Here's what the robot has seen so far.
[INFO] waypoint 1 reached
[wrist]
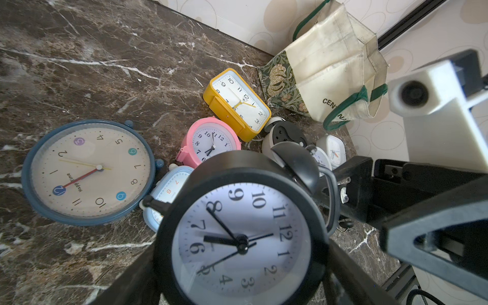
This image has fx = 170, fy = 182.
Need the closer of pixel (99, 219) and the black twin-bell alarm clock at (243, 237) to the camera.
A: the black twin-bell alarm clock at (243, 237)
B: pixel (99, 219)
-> A
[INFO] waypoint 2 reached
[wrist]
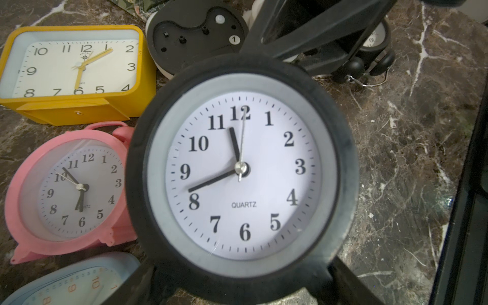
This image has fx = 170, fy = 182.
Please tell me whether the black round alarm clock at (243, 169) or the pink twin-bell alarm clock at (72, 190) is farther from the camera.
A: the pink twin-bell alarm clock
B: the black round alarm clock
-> A
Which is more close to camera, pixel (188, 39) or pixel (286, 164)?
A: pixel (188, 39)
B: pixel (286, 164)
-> B
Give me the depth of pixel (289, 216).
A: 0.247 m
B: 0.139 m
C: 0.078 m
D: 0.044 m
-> C
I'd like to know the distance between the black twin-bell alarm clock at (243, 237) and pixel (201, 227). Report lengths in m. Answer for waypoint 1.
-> 0.020 m
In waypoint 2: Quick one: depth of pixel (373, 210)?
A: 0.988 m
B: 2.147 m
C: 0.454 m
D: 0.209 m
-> D
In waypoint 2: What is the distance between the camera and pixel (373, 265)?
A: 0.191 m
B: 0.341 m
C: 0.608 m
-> A
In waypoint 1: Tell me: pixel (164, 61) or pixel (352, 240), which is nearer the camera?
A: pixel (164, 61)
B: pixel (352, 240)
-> A
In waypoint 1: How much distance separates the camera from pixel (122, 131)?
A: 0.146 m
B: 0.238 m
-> B
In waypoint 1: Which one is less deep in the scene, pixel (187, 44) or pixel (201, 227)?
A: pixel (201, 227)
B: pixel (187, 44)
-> A
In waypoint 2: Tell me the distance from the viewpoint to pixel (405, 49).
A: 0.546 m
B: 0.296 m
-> B
